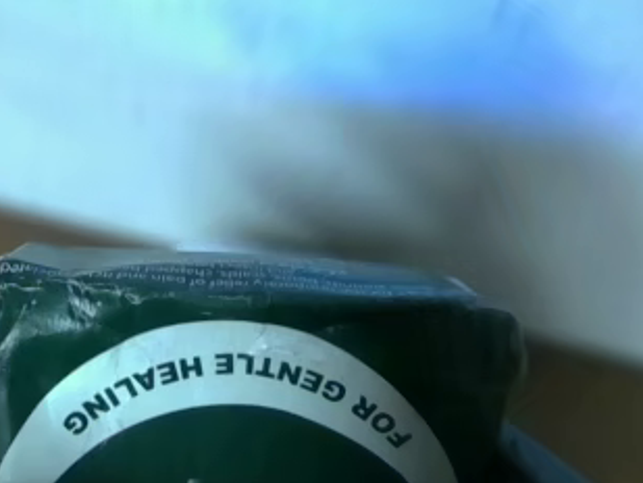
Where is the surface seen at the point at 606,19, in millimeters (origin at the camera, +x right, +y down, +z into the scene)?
(68, -54, 178)

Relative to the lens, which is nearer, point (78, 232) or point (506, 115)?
point (506, 115)

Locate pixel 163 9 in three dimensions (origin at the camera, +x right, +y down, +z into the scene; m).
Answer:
(-0.047, -0.069, 0.193)

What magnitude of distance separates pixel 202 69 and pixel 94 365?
15.9 cm

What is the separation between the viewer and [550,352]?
316 mm

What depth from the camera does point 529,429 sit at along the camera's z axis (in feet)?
0.97

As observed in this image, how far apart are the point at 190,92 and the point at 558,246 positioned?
13.8 centimetres

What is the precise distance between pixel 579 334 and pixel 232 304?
25.7 centimetres

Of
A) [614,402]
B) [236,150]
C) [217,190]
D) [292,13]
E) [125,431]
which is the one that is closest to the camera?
[125,431]

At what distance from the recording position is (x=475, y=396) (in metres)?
0.08

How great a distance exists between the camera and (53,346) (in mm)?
67

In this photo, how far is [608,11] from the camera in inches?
6.91

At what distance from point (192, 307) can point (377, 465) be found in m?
0.03

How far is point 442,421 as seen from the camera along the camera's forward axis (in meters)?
0.08

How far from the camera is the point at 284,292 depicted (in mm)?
71

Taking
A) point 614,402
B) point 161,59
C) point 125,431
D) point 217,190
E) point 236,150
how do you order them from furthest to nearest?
1. point 614,402
2. point 217,190
3. point 236,150
4. point 161,59
5. point 125,431

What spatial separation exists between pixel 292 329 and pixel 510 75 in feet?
0.48

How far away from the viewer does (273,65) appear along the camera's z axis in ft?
0.67

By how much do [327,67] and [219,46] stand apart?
3.3cm

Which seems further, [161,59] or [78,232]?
[78,232]

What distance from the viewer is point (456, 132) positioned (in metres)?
0.22

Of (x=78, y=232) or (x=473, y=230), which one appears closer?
(x=473, y=230)

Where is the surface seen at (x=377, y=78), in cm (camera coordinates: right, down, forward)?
(1.6, -4.8, 20.3)
